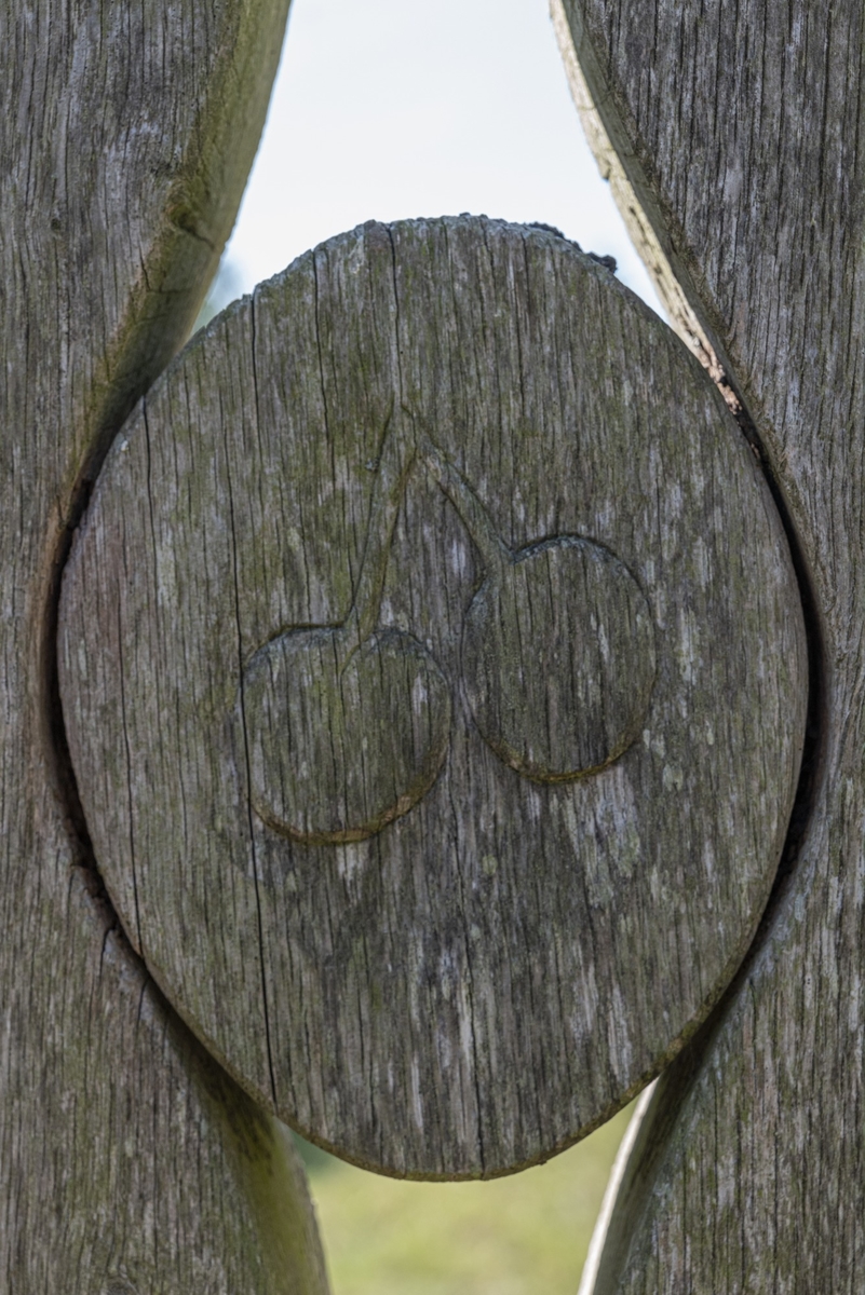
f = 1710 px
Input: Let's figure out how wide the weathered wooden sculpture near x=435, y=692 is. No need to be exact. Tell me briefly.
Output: 19 centimeters or so.
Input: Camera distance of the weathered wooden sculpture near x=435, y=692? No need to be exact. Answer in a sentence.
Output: I'd say 44 centimeters.
